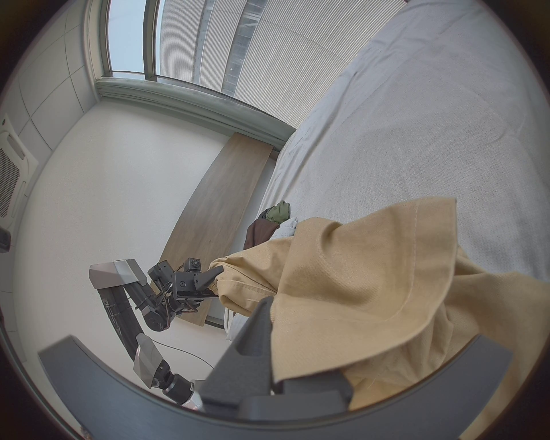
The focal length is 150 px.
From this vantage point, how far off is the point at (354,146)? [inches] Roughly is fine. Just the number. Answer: 11
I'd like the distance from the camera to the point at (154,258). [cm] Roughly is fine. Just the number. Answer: 77
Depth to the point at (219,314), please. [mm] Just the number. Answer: 814
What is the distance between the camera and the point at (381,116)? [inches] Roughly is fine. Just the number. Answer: 8
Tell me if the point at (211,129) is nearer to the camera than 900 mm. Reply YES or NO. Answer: NO
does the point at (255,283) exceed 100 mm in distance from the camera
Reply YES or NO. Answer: YES
